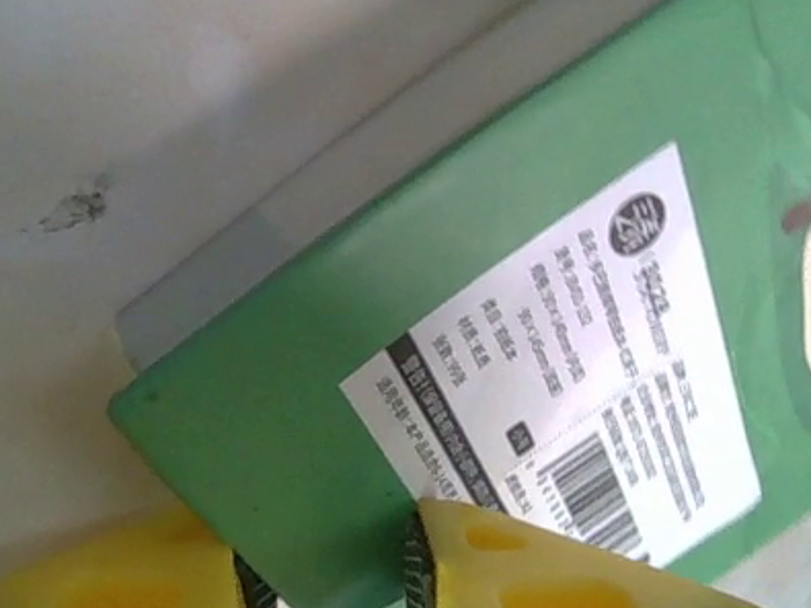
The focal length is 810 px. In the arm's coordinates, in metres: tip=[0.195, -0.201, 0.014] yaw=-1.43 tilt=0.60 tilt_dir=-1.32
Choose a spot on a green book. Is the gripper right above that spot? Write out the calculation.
Green book: pixel (290, 397)
Spot straight below the gripper: (344, 533)
Offset right in the picture ≈ -0.010 m
Offset up in the picture ≈ 0.027 m
Picture right, in the arm's axes = (cos(yaw), sin(yaw)) = (cos(-1.43), sin(-1.43)) = (0.140, -0.990)
Picture up, in the arm's axes = (-sin(yaw), cos(yaw)) = (0.990, 0.140)
Move = offset right × picture right + offset up × picture up = -0.010 × (0.140, -0.990) + 0.027 × (0.990, 0.140) = (0.025, 0.014) m
Target = tip + move = (0.195, -0.201) + (0.025, 0.014) = (0.220, -0.187) m
Distance to move = √(0.025² + 0.014²) = 0.029 m
Lined up (within 0.02 m)? 0.029 ≥ 0.02, so no
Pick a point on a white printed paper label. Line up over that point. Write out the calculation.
White printed paper label: pixel (567, 356)
Spot straight below the gripper: (344, 533)
Offset right in the picture ≈ 0.019 m
Offset up in the picture ≈ 0.023 m
Picture right, in the arm's axes = (cos(yaw), sin(yaw)) = (cos(-1.43), sin(-1.43)) = (0.140, -0.990)
Picture up, in the arm's axes = (-sin(yaw), cos(yaw)) = (0.990, 0.140)
Move = offset right × picture right + offset up × picture up = 0.019 × (0.140, -0.990) + 0.023 × (0.990, 0.140) = (0.025, -0.016) m
Target = tip + move = (0.195, -0.201) + (0.025, -0.016) = (0.220, -0.217) m
Distance to move = √(0.025² + (-0.016)²) = 0.030 m
Lined up before moving (within 0.02 m)? 0.030 ≥ 0.02, so no
